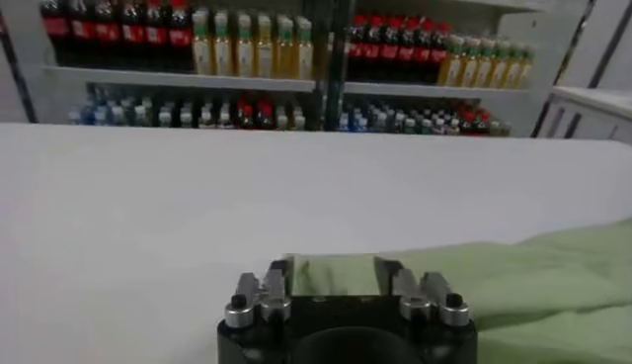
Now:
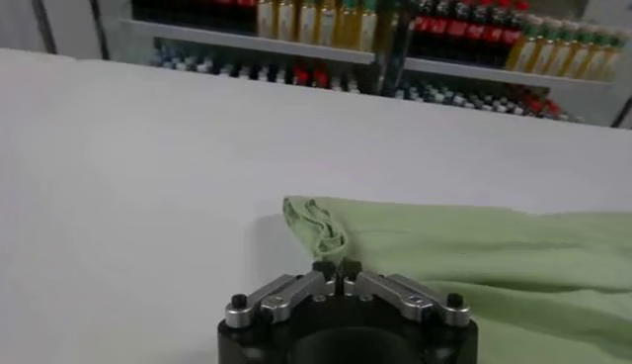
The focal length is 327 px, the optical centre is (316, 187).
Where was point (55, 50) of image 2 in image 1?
out of view
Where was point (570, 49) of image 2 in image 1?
[490, 64]
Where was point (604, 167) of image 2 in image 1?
[529, 179]
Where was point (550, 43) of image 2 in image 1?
[473, 59]
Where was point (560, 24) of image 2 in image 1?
[479, 42]
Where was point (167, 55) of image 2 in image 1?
[101, 98]
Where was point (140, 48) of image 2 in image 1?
[70, 94]
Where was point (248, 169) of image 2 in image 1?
[182, 234]
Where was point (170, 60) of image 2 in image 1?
[105, 104]
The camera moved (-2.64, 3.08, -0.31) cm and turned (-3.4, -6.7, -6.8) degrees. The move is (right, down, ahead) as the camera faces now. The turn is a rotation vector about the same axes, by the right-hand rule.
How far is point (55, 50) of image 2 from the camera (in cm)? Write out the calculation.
In image 1: out of view, so can't triangulate
Depth ≈ 168.1 cm
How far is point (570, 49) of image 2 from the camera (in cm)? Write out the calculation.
In image 1: (490, 64)
Lens distortion: small
Corrected for the turn = (490, 64) rotated by (3.4, 6.7, 6.8) degrees = (564, 57)
Disparity in y = 57 - 49 = 8 px, too small to triangulate
Depth ≈ 123.1 cm
